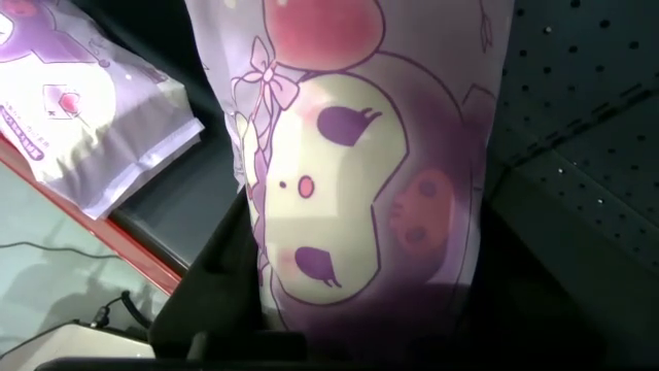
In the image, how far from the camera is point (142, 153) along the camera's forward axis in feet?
0.787

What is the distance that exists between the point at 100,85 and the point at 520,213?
387mm

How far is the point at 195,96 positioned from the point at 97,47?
0.117m

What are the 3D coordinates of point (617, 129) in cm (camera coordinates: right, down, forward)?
(23.7, -4.6, 28.3)

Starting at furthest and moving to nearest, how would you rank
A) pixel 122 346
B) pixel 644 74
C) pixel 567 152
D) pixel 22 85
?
pixel 122 346 → pixel 567 152 → pixel 644 74 → pixel 22 85

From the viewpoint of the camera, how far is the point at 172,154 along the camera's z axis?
256mm

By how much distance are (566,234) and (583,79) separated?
173mm

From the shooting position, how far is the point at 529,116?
318mm

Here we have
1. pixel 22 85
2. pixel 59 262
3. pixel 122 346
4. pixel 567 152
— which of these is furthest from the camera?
pixel 59 262

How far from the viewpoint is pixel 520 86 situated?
302mm

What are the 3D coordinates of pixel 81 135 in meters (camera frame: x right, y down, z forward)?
(-0.143, -0.029, 0.197)

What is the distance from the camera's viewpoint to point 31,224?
991mm

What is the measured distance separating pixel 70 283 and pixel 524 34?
1196 millimetres

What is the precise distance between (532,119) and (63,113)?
36.5 cm

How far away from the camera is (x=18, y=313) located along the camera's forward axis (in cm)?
93.1

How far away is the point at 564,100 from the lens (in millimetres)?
290

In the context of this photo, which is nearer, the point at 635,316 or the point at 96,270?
the point at 635,316

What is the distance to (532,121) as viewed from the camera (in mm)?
319

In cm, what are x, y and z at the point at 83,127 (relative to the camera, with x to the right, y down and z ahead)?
(-14.3, -3.4, 19.8)

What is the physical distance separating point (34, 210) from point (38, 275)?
187 mm

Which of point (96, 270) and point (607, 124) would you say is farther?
point (96, 270)

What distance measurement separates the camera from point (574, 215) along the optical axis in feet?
1.212

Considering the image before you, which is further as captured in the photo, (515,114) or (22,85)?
(515,114)
